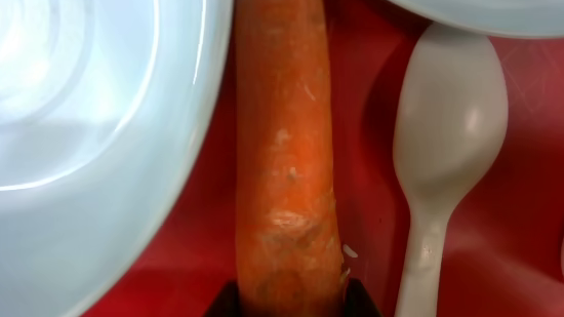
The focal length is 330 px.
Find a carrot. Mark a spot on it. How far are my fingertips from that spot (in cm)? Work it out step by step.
Where the fingertips would meet: at (292, 298), depth ≈ 9.5 cm
Carrot: at (282, 149), depth ≈ 7.0 cm
Forward = object depth − fingertip depth = 7.0 − 9.5 = -2.5 cm
Right of the fingertips ≈ -0.2 cm
Down from the fingertips ≈ -4.0 cm
Distance = √(forward² + right² + down²) = √((-2.5)² + (-0.2)² + (-4.0)²) = 4.7 cm
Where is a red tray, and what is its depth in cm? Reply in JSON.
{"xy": [370, 149], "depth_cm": 9.6}
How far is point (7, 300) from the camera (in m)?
0.09
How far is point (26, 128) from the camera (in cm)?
7.7
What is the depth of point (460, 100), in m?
0.09
